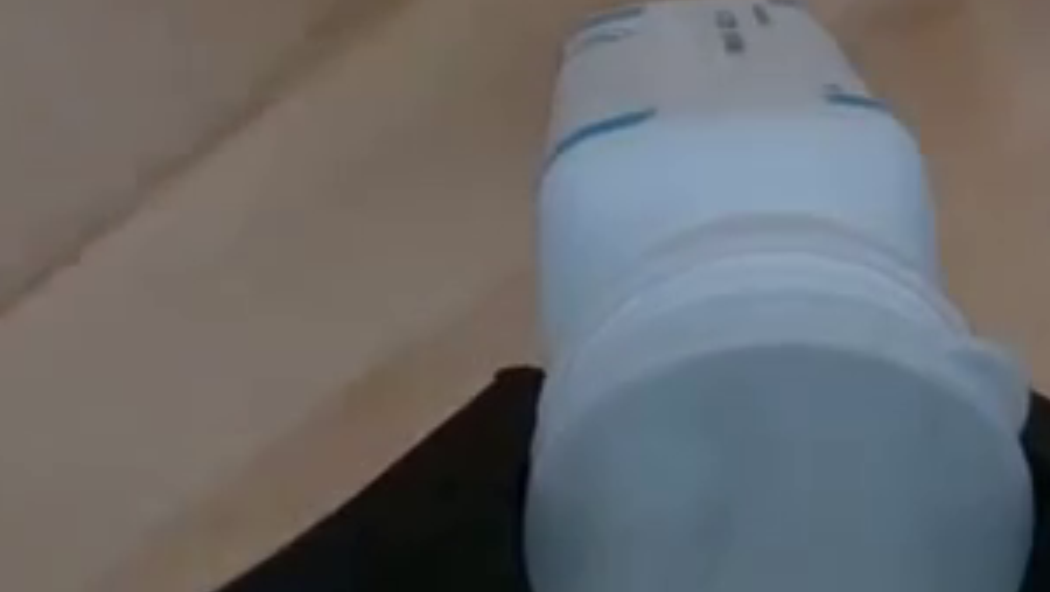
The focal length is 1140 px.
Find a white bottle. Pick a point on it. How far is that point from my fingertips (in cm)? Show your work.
Where the fingertips would meet: at (754, 431), depth ~ 11.0 cm
White bottle: at (775, 506), depth ~ 8.0 cm
Ahead = object depth - fingertip depth = 8.0 - 11.0 = -3.0 cm
Right of the fingertips ~ -0.1 cm
Down from the fingertips ~ 0.0 cm
Distance = sqrt(ahead**2 + right**2 + down**2) = sqrt((-3.0)**2 + (-0.1)**2 + 0.0**2) = 3.0 cm
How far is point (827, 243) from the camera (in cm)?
8.7
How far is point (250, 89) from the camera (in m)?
0.177
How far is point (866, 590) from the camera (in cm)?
8.2
